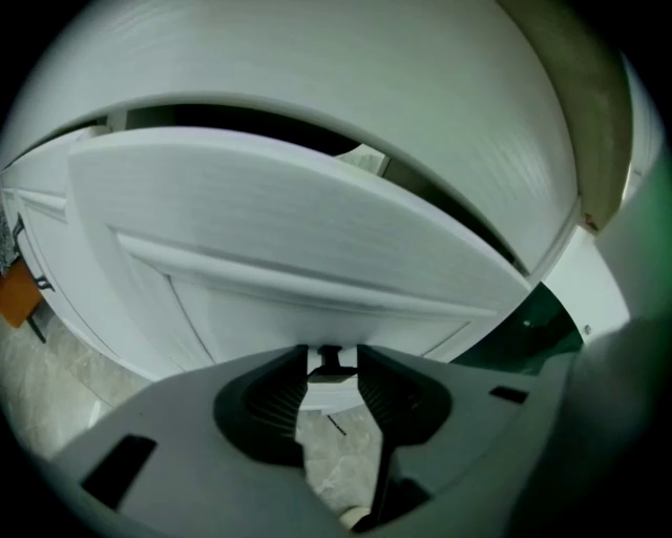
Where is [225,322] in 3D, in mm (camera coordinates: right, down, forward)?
(-60, 29, 74)

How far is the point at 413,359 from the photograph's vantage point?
0.229ft

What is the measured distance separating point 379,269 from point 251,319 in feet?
0.220

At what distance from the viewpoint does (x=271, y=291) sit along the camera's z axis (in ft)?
0.199

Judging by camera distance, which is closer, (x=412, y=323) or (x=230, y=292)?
(x=230, y=292)

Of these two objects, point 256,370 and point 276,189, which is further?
point 256,370

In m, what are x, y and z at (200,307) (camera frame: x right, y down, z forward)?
(-0.068, 0.020, 0.065)

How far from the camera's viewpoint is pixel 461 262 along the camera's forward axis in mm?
65

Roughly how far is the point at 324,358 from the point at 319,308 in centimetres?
4.9

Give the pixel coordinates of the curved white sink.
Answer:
[347,74]

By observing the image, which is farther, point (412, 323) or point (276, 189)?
point (412, 323)

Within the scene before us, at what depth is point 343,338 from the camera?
94 millimetres

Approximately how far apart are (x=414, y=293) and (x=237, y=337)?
0.106 metres

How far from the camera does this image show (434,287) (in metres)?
0.073

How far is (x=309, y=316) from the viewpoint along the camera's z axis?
0.247ft

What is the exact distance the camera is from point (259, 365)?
6.4cm

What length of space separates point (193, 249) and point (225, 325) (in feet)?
0.166

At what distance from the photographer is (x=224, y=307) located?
0.066 m
